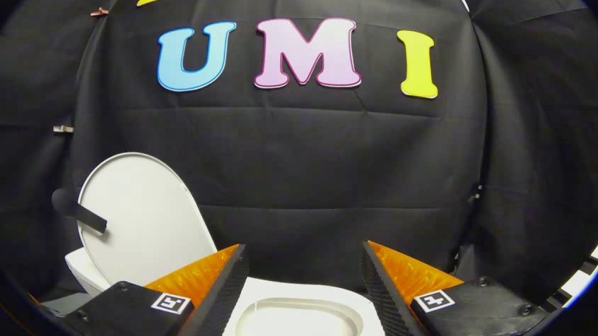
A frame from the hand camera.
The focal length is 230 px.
Q: Where along the depth axis is the open toilet bowl seen at (297,325), counting from the camera?
1. 1.03 metres 2. 0.47 metres 3. 2.23 metres 4. 0.22 metres
A: 2.
Q: What's the camera depth reading for pixel (410,144)?
1. 0.37 metres 2. 0.76 metres 3. 0.53 metres
A: 2.
Q: I'd like the distance from the camera to pixel (153,294).
1. 0.11 metres 2. 0.05 metres 3. 0.07 metres 4. 0.16 metres
A: 3.
Q: In the actual world, pixel (425,1) is how far from the open toilet bowl seen at (297,325)?
1. 1.47 metres 2. 2.17 metres 3. 1.00 metres
A: 1.
Q: How far apart are pixel (285,169) and pixel (394,241) in real space, point to point?
1. 0.54 metres 2. 0.92 metres
A: 1.
Q: Camera-to-pixel (285,169) range?
1. 1.22 metres 2. 1.92 metres 3. 0.78 metres
A: 3.
Q: What depth does the camera see pixel (394,241) at?
1. 0.82 metres 2. 1.80 metres 3. 0.17 metres 4. 0.38 metres
A: 1.
